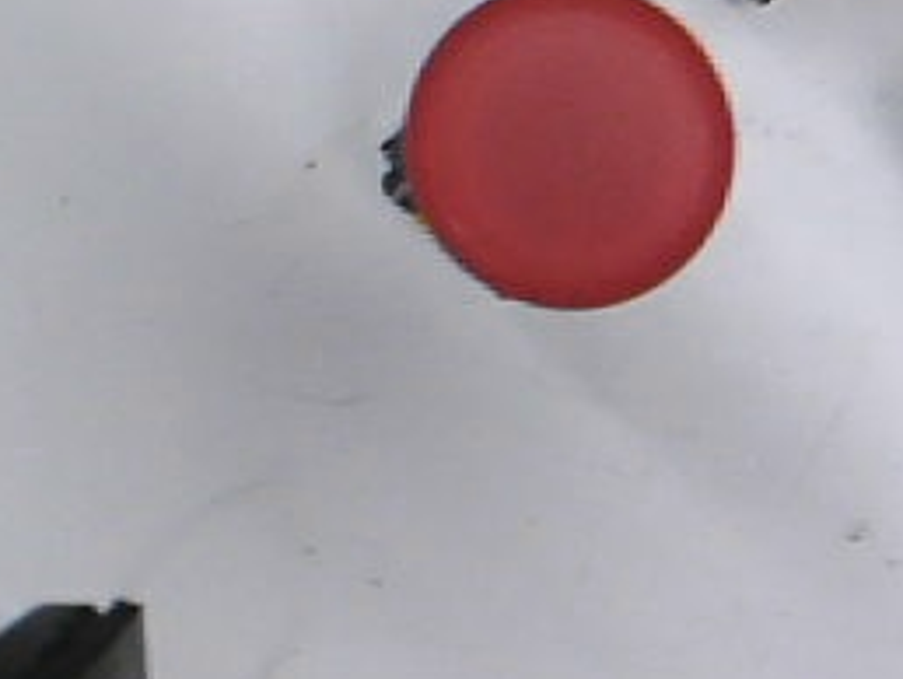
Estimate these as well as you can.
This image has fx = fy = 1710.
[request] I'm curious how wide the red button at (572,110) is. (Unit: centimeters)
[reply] 3.7
